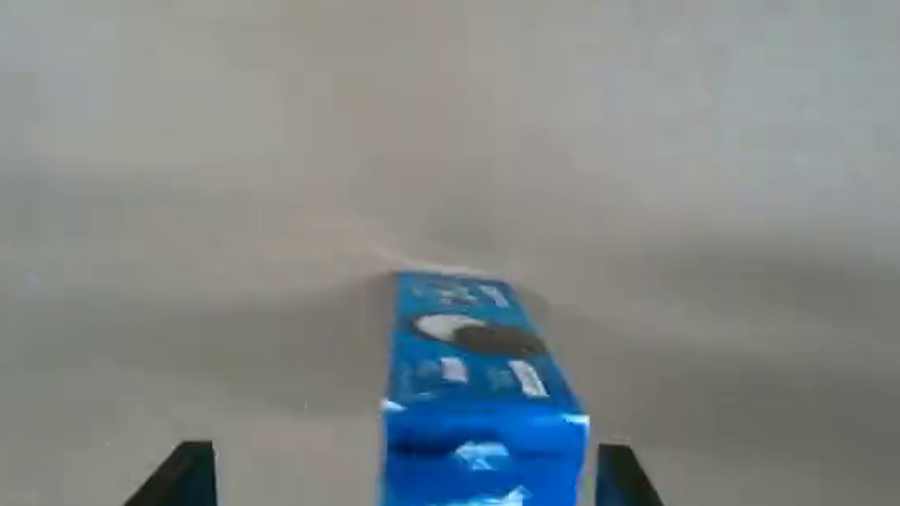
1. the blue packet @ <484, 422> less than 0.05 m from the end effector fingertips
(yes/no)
yes
